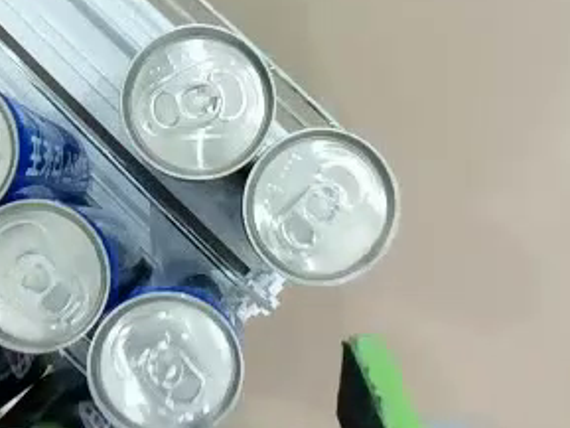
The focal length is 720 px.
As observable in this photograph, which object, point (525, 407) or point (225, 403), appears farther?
point (525, 407)

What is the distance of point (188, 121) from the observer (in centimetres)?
22.9

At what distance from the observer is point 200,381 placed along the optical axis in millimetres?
232

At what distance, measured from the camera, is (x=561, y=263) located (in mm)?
395

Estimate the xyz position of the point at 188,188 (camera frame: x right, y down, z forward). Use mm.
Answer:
(-49, -13, 361)

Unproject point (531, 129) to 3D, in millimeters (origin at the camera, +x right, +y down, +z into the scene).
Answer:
(143, -45, 391)

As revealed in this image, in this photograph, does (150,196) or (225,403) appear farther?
(150,196)

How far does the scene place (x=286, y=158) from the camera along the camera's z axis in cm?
23.3

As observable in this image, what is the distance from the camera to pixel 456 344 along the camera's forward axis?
15.31 inches

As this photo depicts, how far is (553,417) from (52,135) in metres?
0.323

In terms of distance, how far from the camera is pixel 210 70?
0.230 m

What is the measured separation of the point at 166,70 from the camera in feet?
0.747

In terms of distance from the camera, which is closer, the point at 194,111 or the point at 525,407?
the point at 194,111

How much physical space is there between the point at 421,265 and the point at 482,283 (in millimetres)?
38

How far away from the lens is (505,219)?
390mm

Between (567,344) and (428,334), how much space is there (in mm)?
89

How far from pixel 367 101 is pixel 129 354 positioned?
0.685 feet
